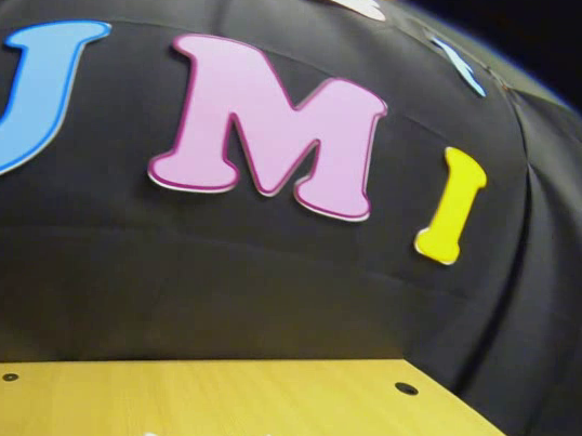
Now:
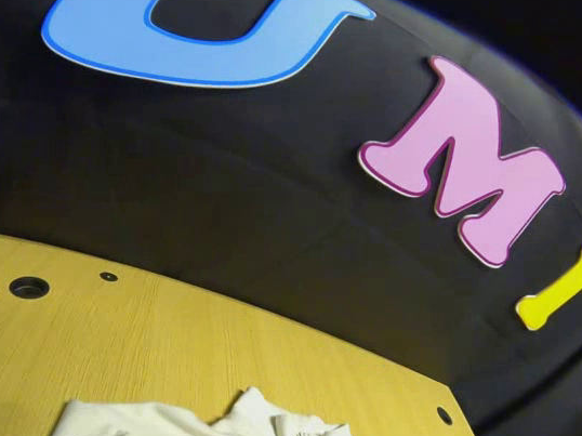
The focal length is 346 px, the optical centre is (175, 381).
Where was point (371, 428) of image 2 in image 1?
[309, 430]
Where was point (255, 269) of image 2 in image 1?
[130, 325]
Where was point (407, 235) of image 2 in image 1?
[248, 229]
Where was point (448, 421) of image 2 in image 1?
[412, 392]
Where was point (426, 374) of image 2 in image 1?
[371, 357]
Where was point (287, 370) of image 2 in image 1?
[197, 407]
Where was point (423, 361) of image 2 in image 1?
[359, 346]
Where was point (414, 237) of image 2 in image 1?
[257, 228]
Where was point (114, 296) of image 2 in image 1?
[15, 392]
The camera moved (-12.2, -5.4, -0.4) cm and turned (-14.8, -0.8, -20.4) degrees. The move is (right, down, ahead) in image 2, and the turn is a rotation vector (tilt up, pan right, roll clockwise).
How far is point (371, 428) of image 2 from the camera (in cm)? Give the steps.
Same point in image 1: (309, 430)
Lens distortion: too large to triangulate
Estimated depth ≈ 45.8 cm
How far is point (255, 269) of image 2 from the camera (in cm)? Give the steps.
Same point in image 1: (130, 325)
Lens distortion: too large to triangulate
Estimated depth ≈ 48.4 cm
